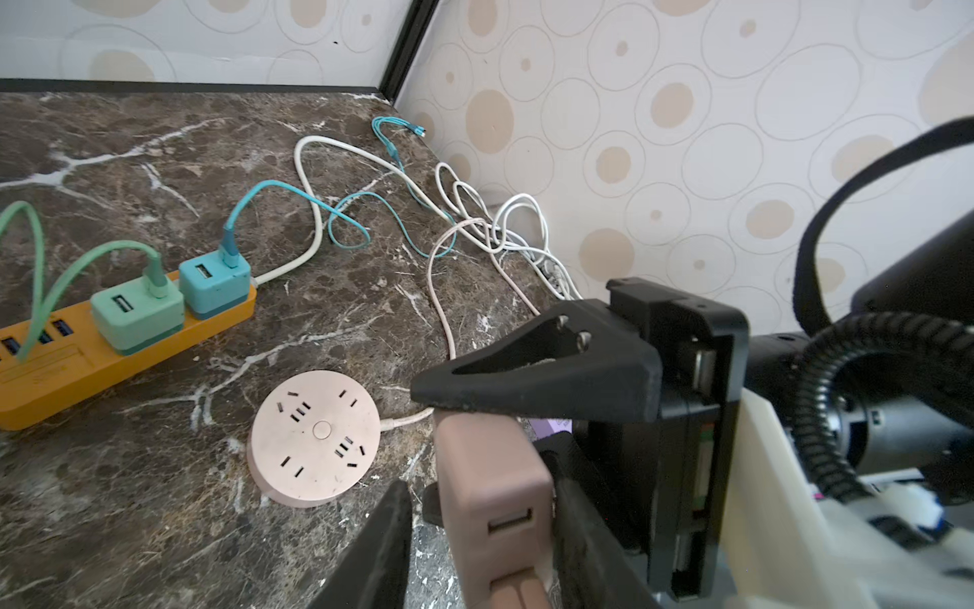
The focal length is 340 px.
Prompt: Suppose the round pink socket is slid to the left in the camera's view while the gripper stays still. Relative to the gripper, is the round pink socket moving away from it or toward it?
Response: away from it

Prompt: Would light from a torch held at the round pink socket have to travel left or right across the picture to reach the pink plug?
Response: right

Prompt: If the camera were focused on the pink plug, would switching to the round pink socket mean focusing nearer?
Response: no

